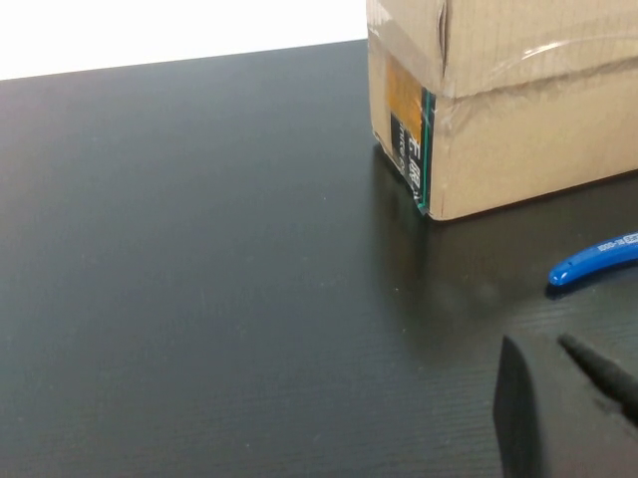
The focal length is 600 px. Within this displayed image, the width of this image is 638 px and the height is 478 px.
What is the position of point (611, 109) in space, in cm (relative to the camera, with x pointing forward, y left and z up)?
(32.5, -15.8, 7.7)

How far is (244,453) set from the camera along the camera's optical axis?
0.243 metres

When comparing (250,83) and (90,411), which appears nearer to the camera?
(90,411)

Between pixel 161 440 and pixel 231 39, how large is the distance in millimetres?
411

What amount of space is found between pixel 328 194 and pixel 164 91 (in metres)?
0.204

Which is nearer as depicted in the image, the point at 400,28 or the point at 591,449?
the point at 591,449

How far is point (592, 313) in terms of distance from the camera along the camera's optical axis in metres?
0.285

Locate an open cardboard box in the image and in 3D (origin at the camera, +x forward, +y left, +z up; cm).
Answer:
(508, 100), at (29.8, -9.5, 7.5)

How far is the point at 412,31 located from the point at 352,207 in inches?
4.08

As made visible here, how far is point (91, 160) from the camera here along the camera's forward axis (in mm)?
422

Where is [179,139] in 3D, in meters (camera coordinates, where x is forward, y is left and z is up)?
(0.434, 0.097, 0.081)

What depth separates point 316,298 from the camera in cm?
30.5

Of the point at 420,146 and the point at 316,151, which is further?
the point at 316,151

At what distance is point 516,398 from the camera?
0.087m

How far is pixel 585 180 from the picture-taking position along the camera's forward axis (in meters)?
0.355

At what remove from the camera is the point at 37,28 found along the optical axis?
0.542m

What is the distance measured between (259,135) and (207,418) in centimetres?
23.2

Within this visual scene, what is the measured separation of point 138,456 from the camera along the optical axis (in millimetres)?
246
